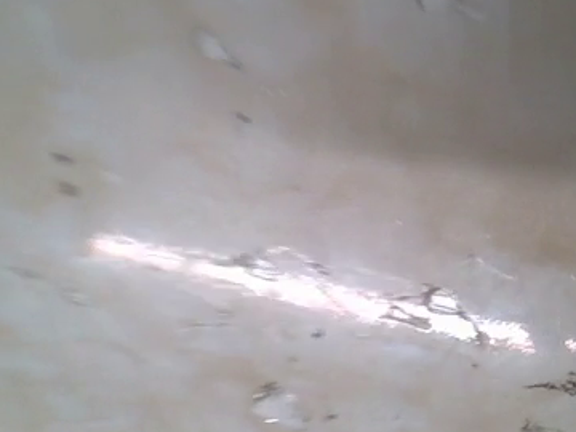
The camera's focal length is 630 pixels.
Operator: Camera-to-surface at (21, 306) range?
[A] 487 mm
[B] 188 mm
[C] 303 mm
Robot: [B]
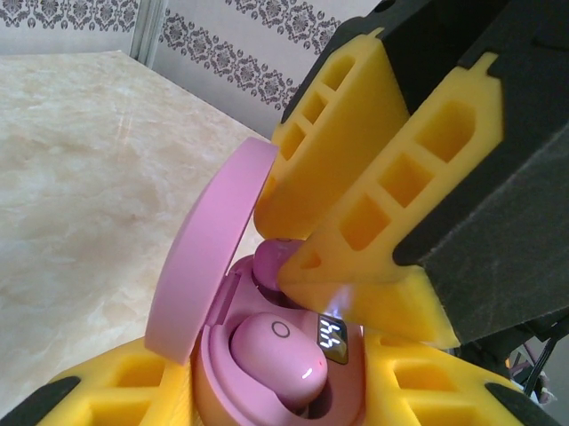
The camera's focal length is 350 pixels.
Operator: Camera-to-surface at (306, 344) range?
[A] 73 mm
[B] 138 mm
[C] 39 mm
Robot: [A]
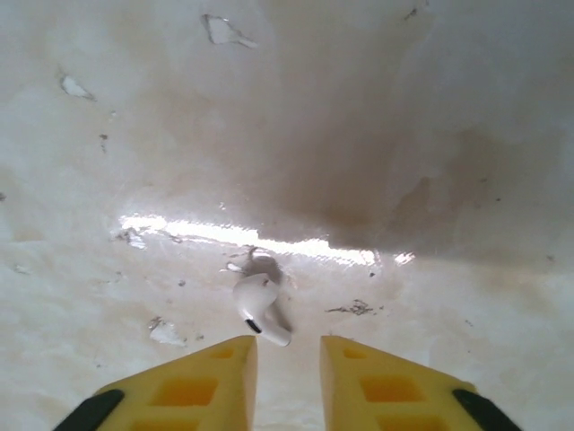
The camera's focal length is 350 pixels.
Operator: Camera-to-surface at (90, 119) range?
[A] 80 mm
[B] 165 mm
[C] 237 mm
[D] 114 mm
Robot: [D]
